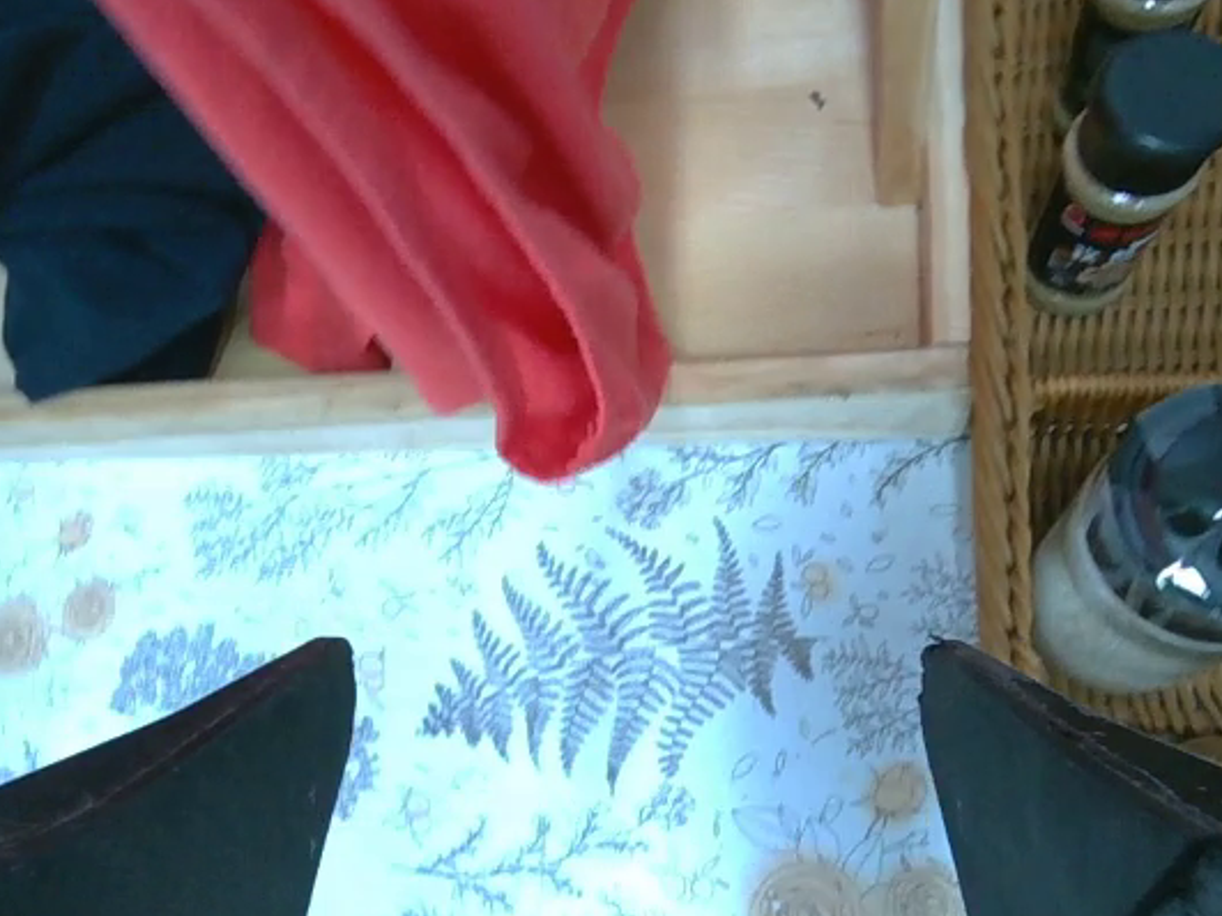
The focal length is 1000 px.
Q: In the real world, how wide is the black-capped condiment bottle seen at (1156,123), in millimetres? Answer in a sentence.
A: Side to side, the width of the black-capped condiment bottle seen at (1156,123) is about 37 mm.
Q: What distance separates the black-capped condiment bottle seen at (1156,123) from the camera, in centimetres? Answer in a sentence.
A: The depth of the black-capped condiment bottle seen at (1156,123) is 26.8 cm.
